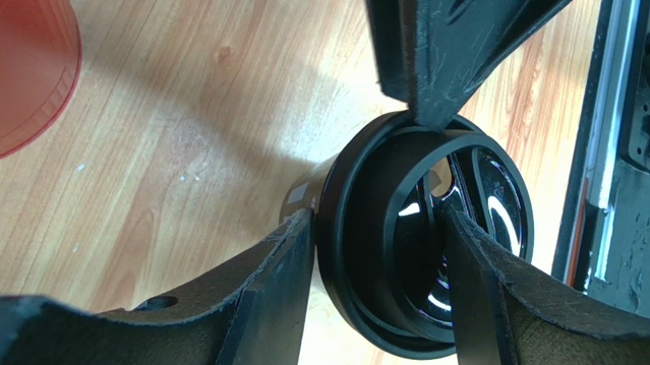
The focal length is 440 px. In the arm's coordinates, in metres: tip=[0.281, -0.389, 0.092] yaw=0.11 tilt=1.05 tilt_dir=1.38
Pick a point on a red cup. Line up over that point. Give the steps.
Red cup: at (11, 52)
Where the gripper would land: (377, 222)
Error right in the picture ~ -0.102 m
Error up in the picture ~ 0.041 m
Picture right, in the arm's axes = (cos(yaw), sin(yaw)) = (cos(0.11), sin(0.11)) = (0.994, 0.110)
Picture up, in the arm's axes = (-sin(yaw), cos(yaw)) = (-0.110, 0.994)
Move = error right * picture right + error up * picture up = -0.102 * (0.994, 0.110) + 0.041 * (-0.110, 0.994) = (-0.106, 0.030) m
New position = tip + move = (0.281, -0.389) + (-0.106, 0.030) = (0.175, -0.359) m
Distance to move = sqrt((-0.106)**2 + 0.030**2) = 0.110 m
Already lined up (within 0.02 m)? 0.110 >= 0.02, so no
